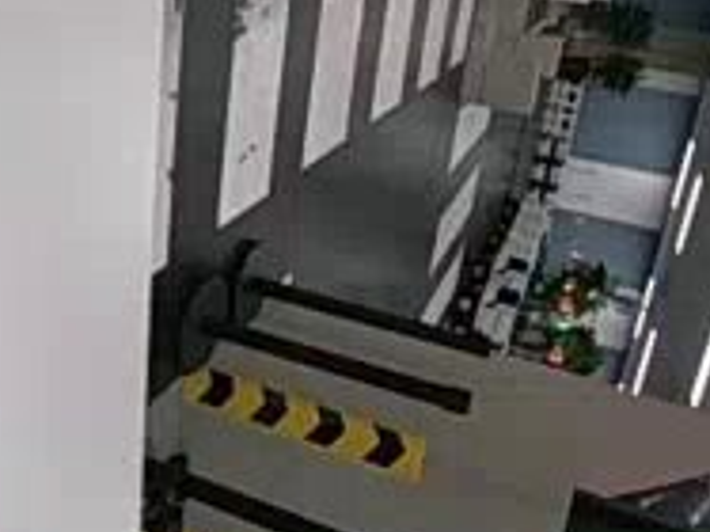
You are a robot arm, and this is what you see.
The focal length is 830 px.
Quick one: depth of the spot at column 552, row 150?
Around 1433.4 centimeters.

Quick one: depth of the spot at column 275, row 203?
Around 309.0 centimeters.

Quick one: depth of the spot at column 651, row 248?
Around 1428.0 centimeters.

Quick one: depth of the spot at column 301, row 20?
Around 285.3 centimeters.

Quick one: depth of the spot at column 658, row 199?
Around 1408.7 centimeters.

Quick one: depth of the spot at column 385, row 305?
Around 573.5 centimeters.

